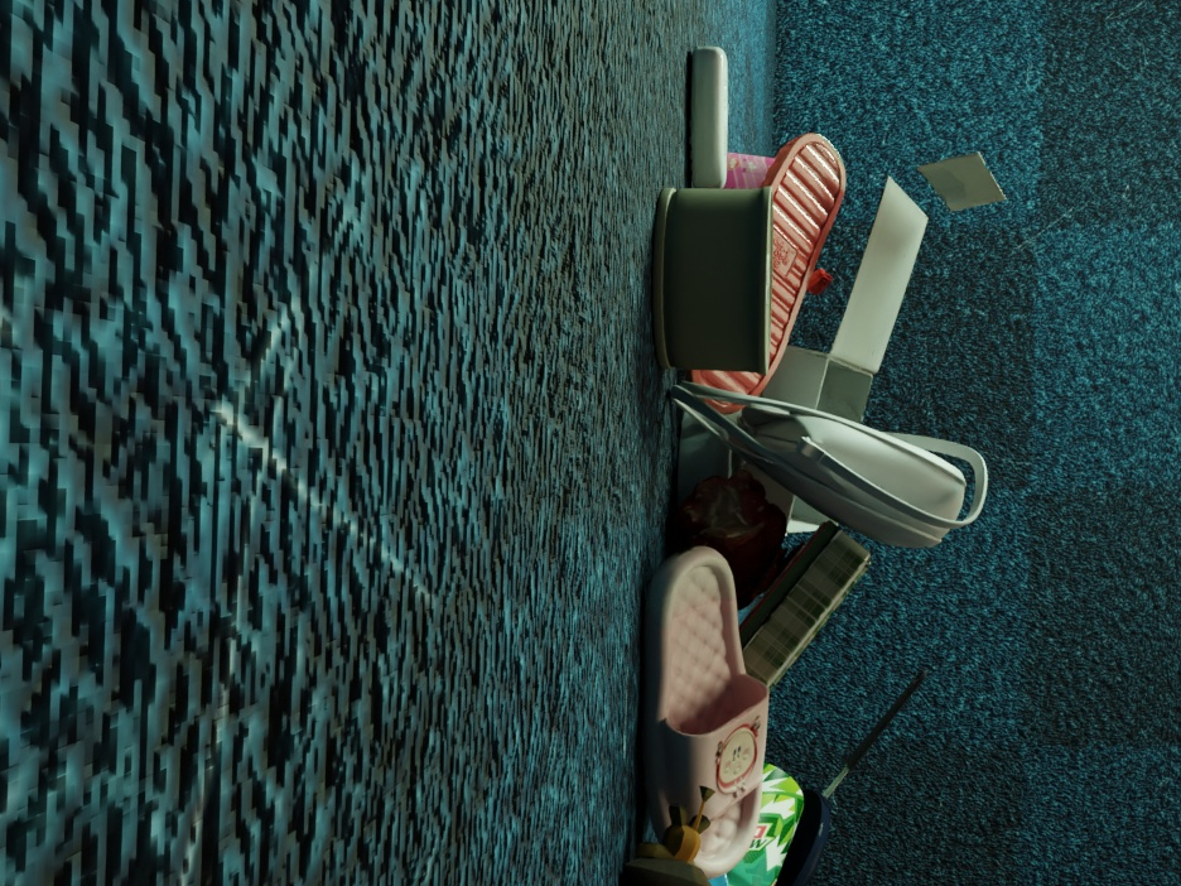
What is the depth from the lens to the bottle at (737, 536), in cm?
90.5
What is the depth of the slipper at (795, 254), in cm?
96.3
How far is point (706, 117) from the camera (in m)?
0.934
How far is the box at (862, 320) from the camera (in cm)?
105.3
